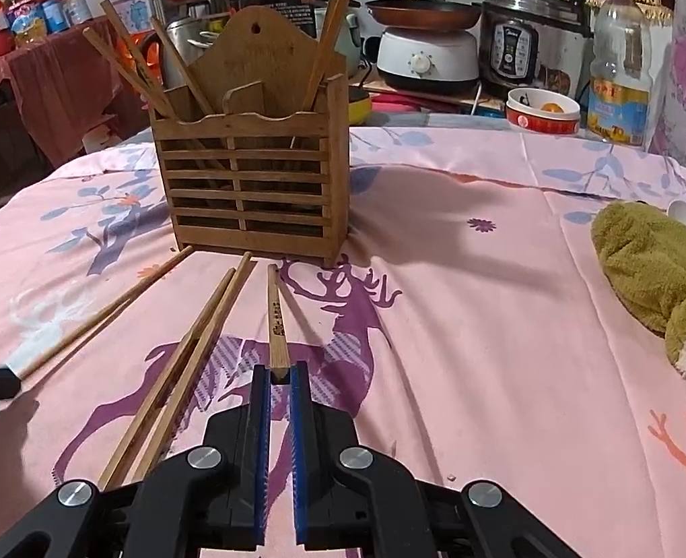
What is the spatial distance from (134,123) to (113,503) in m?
2.401

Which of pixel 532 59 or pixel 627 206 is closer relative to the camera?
pixel 627 206

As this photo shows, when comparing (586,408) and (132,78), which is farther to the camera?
(132,78)

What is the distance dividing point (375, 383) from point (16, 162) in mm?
2659

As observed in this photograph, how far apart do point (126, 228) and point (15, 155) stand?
2.362 meters

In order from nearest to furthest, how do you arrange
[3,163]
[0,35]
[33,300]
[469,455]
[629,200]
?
[469,455] → [33,300] → [629,200] → [0,35] → [3,163]

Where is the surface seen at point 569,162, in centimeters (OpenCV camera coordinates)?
(29.3, -14.4, 45.8)

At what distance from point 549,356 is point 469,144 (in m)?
0.343

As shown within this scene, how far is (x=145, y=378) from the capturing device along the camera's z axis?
22.3 cm

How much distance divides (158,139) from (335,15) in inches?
6.76

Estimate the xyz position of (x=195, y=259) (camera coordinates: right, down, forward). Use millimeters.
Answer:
(-121, -16, 327)

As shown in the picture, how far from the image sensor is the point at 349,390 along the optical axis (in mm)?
217

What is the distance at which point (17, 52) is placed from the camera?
42.62 inches

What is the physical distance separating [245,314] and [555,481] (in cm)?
21.4

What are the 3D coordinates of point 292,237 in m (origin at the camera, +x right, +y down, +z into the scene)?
(-0.038, -0.031, 0.311)

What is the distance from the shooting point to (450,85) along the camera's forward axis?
75.9 cm

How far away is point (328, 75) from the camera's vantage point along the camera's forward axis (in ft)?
0.934

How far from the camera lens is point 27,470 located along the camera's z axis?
6.31 inches

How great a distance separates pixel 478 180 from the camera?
425 mm

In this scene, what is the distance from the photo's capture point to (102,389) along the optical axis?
0.214 metres

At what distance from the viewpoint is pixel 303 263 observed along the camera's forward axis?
32.0 cm

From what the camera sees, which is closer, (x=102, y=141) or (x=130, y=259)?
(x=130, y=259)

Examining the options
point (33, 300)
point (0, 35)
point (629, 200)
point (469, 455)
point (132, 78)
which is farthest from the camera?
point (0, 35)
